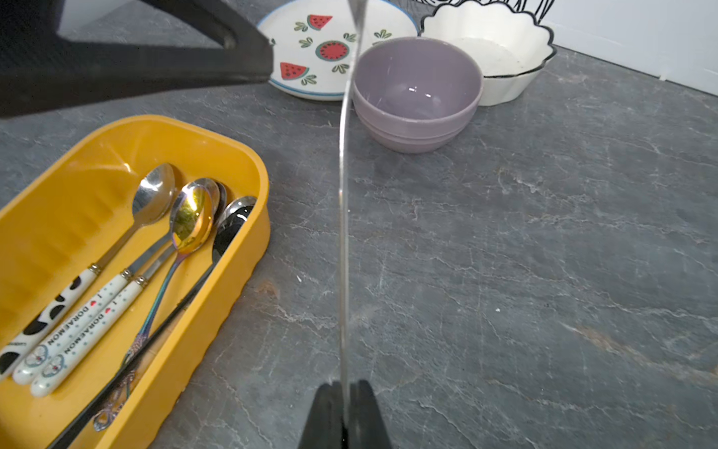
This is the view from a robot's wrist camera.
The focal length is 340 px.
farther from lens, the spot at (474, 366) or the spot at (322, 59) = The spot at (322, 59)
farther from viewpoint the spot at (609, 3) vs the spot at (122, 232) = The spot at (609, 3)
camera proximity the spot at (278, 191) vs the spot at (35, 430) = The spot at (35, 430)
depth to the spot at (158, 248) = 27 cm
the spot at (322, 59) distance from the spot at (278, 191) = 19 cm
the spot at (609, 3) → the spot at (122, 232) length = 58 cm
